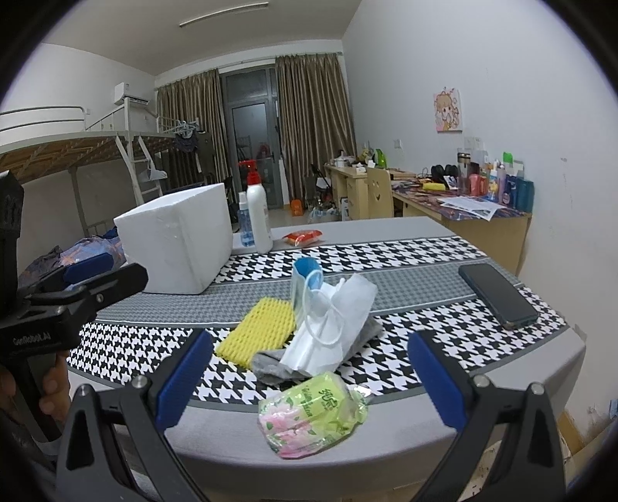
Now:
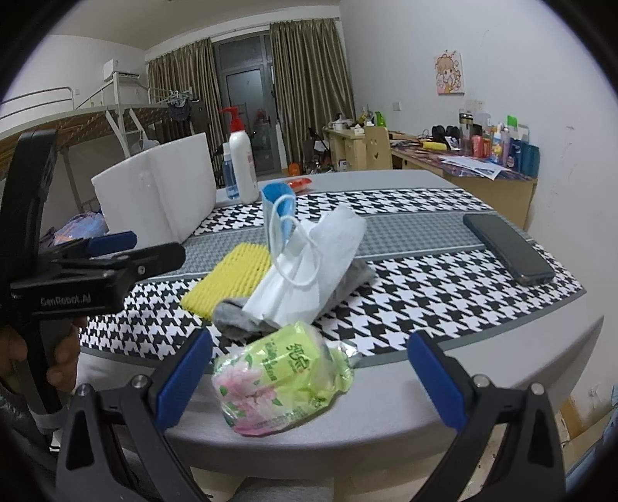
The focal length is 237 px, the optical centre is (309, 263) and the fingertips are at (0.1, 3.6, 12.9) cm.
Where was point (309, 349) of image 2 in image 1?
[337, 392]
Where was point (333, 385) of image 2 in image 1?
[353, 418]
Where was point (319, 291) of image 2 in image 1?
[342, 348]
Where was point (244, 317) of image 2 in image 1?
[279, 368]
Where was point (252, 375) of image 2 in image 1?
[293, 413]
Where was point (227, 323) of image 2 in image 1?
[266, 372]
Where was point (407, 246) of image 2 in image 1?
[408, 300]
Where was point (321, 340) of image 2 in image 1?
[344, 385]
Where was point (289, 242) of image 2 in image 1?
[313, 305]
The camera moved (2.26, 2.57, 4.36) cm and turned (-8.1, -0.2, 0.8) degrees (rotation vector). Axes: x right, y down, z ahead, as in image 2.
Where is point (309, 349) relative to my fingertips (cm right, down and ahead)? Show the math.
In image 1: (337, 392)
Lens distortion: too large to triangulate
Depth by eye ≈ 12.9 cm
Right of the camera ≈ 0.0 cm
Down from the camera ≈ 4.9 cm
Offset = (right, down, depth) - fingertips = (0.0, 4.9, 12.9) - (0.1, 3.6, 12.9) = (-0.1, 1.3, 0.0) cm
If I closed now, would that point be between the fingertips? maybe
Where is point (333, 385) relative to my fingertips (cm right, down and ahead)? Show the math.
In image 1: (353, 418)
Lens distortion: too large to triangulate
Depth by eye ≈ 12.6 cm
Right of the camera ≈ 1.4 cm
Down from the camera ≈ 7.2 cm
Offset = (right, down, depth) - fingertips = (1.4, 7.2, 12.6) - (0.1, 3.6, 12.9) = (1.3, 3.6, -0.3) cm
If I closed now, would that point be between the fingertips? no
